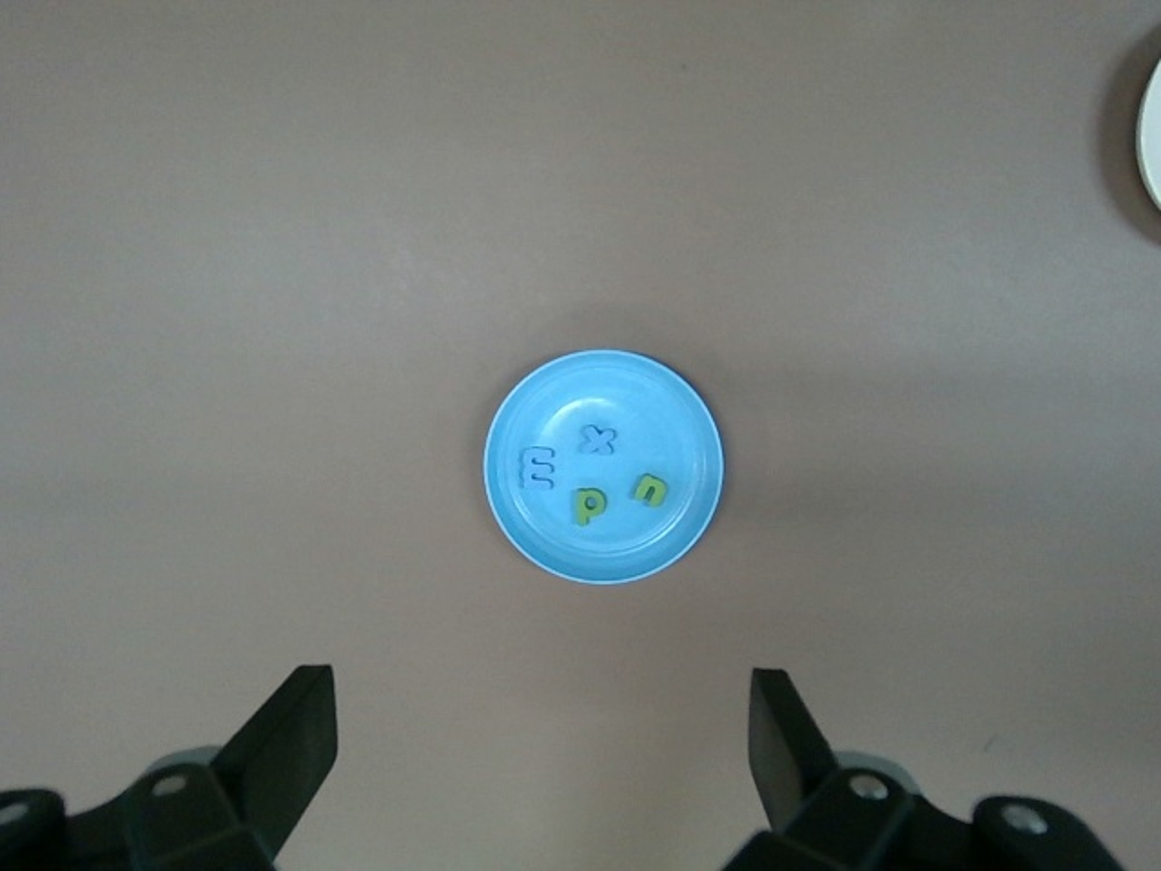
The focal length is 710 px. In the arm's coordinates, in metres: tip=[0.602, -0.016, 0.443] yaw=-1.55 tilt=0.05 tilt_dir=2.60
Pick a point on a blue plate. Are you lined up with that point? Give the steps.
Blue plate: pixel (603, 452)
Going straight down, the gripper lands at: (587, 449)
Offset right in the image ~ 0.013 m
Offset up in the image ~ -0.003 m
Image right, in the arm's axes = (cos(yaw), sin(yaw)) = (cos(-1.55), sin(-1.55)) = (0.021, -1.000)
Image up, in the arm's axes = (-sin(yaw), cos(yaw)) = (1.000, 0.021)
Move = offset right * image right + offset up * image up = 0.013 * (0.021, -1.000) + (-0.003) * (1.000, 0.021) = (-0.003, -0.013) m
Target = tip + move = (0.602, -0.016) + (-0.003, -0.013) = (0.599, -0.029) m
Distance to move = sqrt((-0.003)**2 + (-0.013)**2) = 0.013 m
Lined up (within 0.02 m)? 0.013 < 0.02, so yes
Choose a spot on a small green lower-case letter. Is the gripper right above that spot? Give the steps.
Small green lower-case letter: pixel (590, 499)
Going straight down, the gripper lands at: (587, 449)
Offset right in the image ~ 0.001 m
Offset up in the image ~ -0.044 m
Image right, in the arm's axes = (cos(yaw), sin(yaw)) = (cos(-1.55), sin(-1.55)) = (0.021, -1.000)
Image up, in the arm's axes = (-sin(yaw), cos(yaw)) = (1.000, 0.021)
Move = offset right * image right + offset up * image up = 0.001 * (0.021, -1.000) + (-0.044) * (1.000, 0.021) = (-0.044, -0.002) m
Target = tip + move = (0.602, -0.016) + (-0.044, -0.002) = (0.558, -0.018) m
Distance to move = sqrt((-0.044)**2 + (-0.002)**2) = 0.044 m
Lined up (within 0.02 m)? 0.044 >= 0.02, so no
